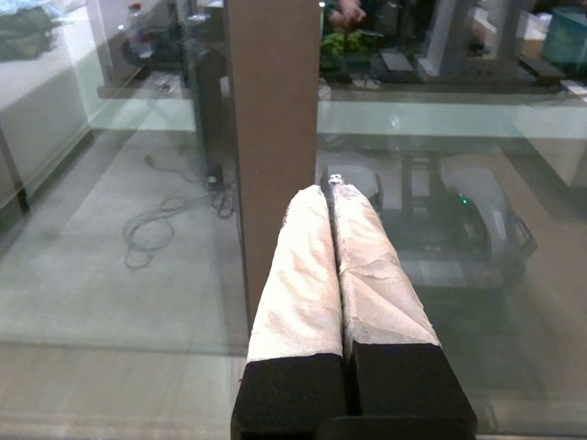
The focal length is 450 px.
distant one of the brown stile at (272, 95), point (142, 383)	point (142, 383)
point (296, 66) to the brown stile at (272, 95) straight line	1.3 inches
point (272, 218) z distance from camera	18.6 inches
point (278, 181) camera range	17.4 inches
